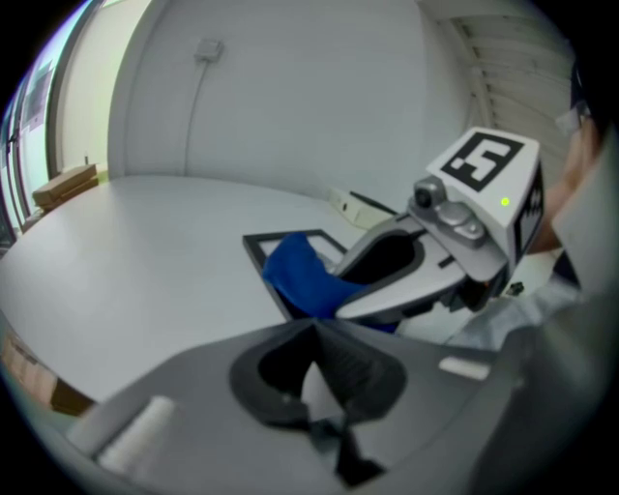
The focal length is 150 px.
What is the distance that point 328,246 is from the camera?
0.804 ft

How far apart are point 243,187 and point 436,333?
59.8cm

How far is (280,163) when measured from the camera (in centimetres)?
54.7

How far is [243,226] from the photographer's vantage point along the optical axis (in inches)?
9.25

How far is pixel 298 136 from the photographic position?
1.662 ft

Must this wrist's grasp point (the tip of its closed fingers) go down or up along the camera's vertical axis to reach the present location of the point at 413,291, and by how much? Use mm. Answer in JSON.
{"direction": "up", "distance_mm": 25}

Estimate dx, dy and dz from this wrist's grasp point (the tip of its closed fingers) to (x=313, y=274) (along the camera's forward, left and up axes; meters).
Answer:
(0.003, 0.005, 0.033)

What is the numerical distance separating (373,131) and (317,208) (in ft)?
1.808

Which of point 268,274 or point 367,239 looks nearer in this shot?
point 268,274

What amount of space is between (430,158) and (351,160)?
0.754 metres

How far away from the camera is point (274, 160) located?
1.744ft

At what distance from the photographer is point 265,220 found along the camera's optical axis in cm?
27.5

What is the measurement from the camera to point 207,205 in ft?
0.868

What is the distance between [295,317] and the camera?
4.60 inches

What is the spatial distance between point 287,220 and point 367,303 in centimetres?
24.9

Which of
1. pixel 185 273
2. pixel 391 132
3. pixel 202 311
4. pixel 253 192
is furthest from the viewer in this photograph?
pixel 391 132

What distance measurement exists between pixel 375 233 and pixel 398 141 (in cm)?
90.5

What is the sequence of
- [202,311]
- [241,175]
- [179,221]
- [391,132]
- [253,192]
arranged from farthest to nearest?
1. [391,132]
2. [241,175]
3. [253,192]
4. [179,221]
5. [202,311]

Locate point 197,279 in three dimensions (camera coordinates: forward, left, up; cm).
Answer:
(12.5, 11.4, -3.3)

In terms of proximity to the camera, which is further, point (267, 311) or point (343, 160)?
point (343, 160)

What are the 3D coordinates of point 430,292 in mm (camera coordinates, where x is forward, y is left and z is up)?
(74, -76, -28)

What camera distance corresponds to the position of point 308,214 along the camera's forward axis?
1.271ft

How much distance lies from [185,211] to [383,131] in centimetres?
90.1

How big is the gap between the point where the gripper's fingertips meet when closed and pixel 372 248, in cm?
7.5

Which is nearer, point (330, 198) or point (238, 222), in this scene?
point (238, 222)

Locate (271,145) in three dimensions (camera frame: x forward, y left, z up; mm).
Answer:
(494, 153, 402)

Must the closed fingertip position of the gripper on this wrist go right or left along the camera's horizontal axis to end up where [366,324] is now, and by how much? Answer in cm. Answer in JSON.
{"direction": "right", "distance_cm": 3.5}
